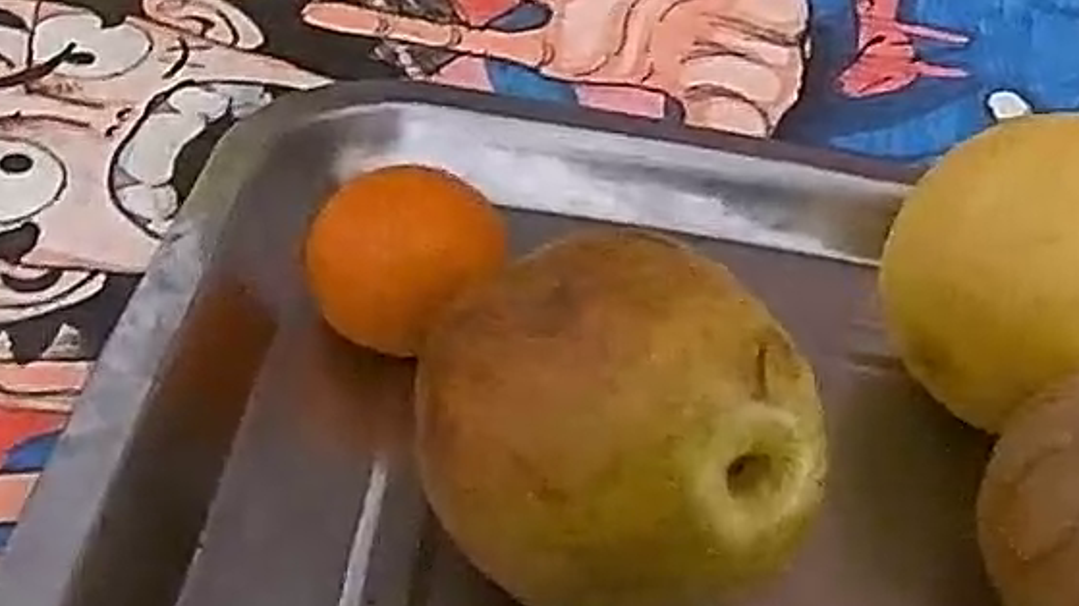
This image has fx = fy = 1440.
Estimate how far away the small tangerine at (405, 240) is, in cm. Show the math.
Real span ≈ 3.3 cm
Edge pixels: (324, 324), (463, 182)
Span in the image = √((463 - 324)² + (324 - 182)²) = 199 px
Depth = focal length × real span / span in the image = 1440 × 3.3 / 199 = 23.9 cm
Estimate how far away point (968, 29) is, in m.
0.34
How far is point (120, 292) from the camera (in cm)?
23.8
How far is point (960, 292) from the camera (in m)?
0.23
